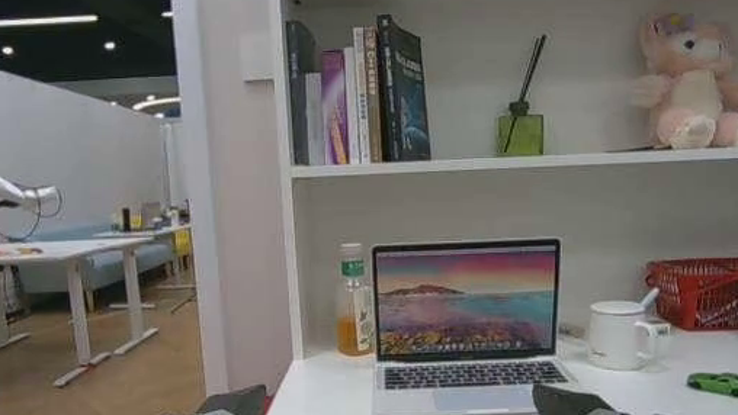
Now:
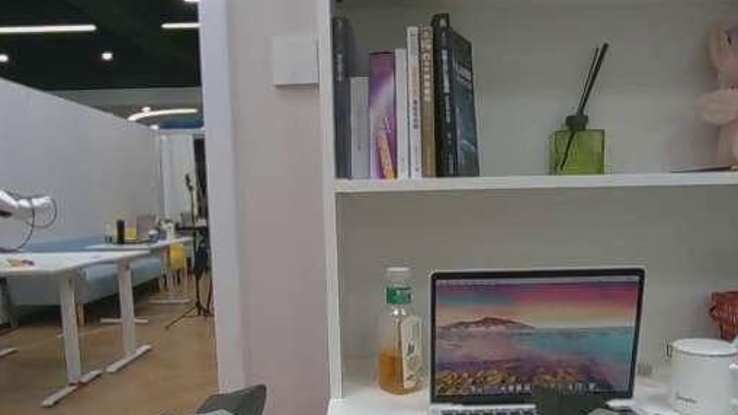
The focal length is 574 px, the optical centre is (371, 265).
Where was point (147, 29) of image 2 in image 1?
[148, 18]
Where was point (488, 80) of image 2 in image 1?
[438, 71]
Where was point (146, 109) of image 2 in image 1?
[150, 98]
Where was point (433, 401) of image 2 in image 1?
[379, 359]
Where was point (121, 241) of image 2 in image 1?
[127, 229]
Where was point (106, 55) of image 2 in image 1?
[109, 45]
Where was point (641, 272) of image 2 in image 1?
[557, 242]
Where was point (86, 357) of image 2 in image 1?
[95, 341]
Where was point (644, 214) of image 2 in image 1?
[584, 191]
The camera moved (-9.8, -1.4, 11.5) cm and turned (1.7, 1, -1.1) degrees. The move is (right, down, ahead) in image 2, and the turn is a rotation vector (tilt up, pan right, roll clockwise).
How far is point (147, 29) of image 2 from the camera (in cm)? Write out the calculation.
In image 1: (148, 18)
Lens distortion: small
Corrected for the turn = (148, 18) rotated by (-1.7, -1, 1.1) degrees = (144, 32)
Disparity in x = 144 - 147 = -3 px, too small to triangulate
Estimated depth ≈ 556.8 cm
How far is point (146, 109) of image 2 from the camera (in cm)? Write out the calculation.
In image 1: (150, 98)
Lens distortion: small
Corrected for the turn = (150, 98) rotated by (-1.7, -1, 1.1) degrees = (143, 111)
Disparity in x = 143 - 146 = -3 px, too small to triangulate
Estimated depth ≈ 601.3 cm
